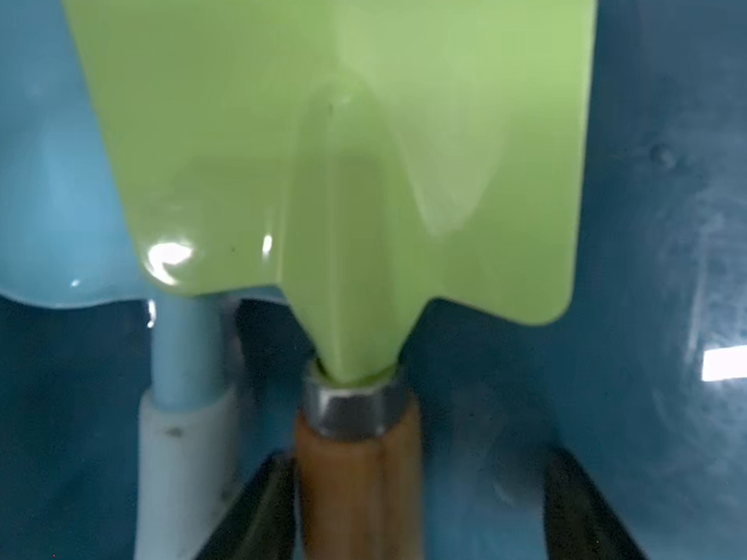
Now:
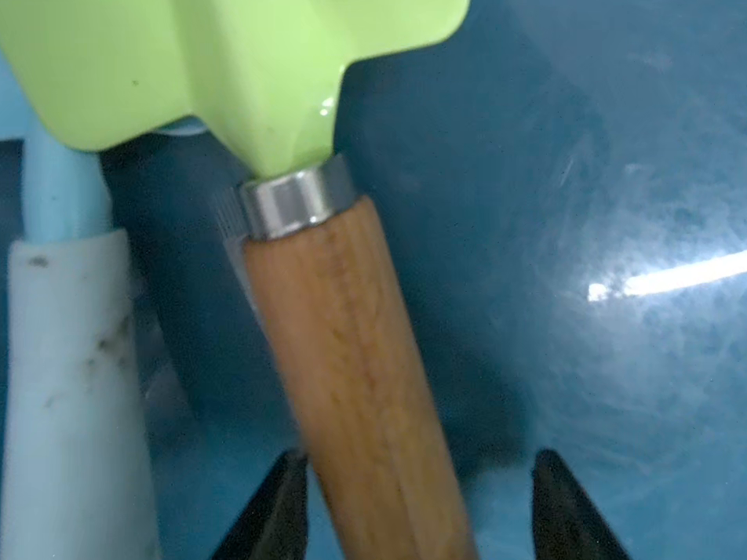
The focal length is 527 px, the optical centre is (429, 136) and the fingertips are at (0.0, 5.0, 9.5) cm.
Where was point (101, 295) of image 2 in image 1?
[219, 454]
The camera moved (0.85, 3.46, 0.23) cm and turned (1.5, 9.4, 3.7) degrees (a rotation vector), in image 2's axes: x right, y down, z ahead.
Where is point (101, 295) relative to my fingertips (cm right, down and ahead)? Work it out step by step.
In image 1: (219, 454)
Lens distortion: small
Without the rotation = (219, 454) rotated by (-1.5, -9.4, -3.7) degrees = (130, 518)
Parallax in y = 518 - 295 = 223 px
Pixels from centre = 518 - 136 = 382 px
Depth = (focal length * move down - pixels from centre * move ahead) / parallax = (527 * 3.46 - 382 * 0.23) / 223 = (1823.42 - 87.86) / 223 = 1735.56 / 223 = 7.8 cm
Right of the camera = (x - centre x) * depth / focal length = (101 - 429) * 7.8 / 527 = -4.9 cm
Down from the camera = (y - centre y) * depth / focal length = (295 - 136) * 7.8 / 527 = 2.4 cm
Offset = (right, down, depth) - fingertips = (-4.9, 2.4, 7.8) - (0.0, 5.0, 9.5) = (-4.9, -2.6, -1.7) cm
Between the fingers? no
